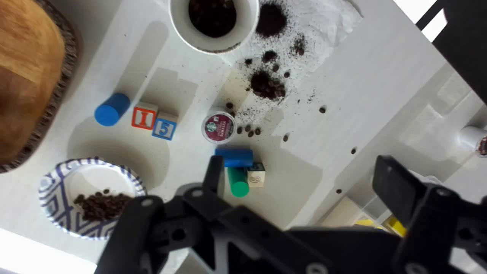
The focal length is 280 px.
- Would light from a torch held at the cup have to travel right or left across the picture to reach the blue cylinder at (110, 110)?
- Left.
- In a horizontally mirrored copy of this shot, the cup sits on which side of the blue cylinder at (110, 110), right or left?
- Left.
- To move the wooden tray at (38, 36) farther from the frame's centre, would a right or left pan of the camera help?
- Right.
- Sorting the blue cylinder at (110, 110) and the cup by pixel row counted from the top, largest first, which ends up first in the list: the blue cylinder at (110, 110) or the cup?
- The blue cylinder.
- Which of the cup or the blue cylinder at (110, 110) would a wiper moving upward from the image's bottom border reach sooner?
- The blue cylinder.
